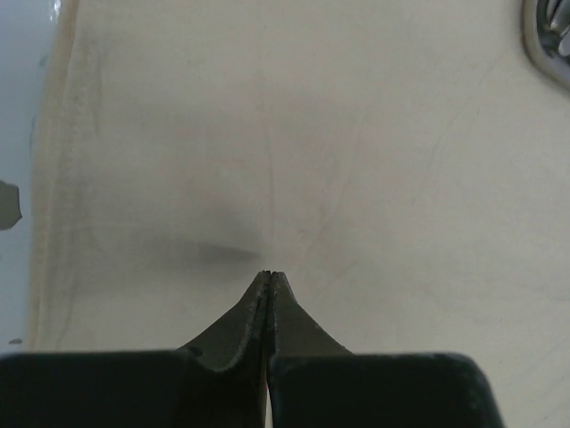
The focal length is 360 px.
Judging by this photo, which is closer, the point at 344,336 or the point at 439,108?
the point at 439,108

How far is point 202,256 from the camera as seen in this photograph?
0.171m

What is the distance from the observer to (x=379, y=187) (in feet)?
0.595

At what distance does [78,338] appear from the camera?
0.556 ft

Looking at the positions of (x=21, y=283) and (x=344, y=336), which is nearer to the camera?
(x=21, y=283)

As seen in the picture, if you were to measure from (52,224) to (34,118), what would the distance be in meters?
0.043

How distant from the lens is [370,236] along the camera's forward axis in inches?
7.46

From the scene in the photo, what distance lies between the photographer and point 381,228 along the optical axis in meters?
0.189

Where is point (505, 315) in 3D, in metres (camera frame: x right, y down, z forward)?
(0.148, 0.068, 0.234)

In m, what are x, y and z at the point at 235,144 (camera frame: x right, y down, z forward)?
(-0.022, -0.031, 0.158)

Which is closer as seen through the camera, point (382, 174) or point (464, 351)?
point (382, 174)

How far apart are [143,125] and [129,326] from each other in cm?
9.6

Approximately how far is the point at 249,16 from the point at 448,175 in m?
0.126

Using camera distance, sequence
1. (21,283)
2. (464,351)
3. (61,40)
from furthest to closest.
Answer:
(464,351) → (21,283) → (61,40)

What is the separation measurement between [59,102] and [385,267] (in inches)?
6.75

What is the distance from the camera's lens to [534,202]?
20.8 cm

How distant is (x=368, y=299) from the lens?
0.203 metres

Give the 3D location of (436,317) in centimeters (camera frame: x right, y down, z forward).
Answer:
(9.5, 6.5, 22.0)

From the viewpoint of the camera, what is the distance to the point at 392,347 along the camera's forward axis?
21.9 centimetres

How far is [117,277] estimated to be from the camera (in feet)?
0.539

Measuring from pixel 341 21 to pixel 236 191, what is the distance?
0.285 ft

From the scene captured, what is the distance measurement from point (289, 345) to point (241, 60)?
0.386 feet

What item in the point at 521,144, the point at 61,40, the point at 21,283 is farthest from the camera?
the point at 521,144
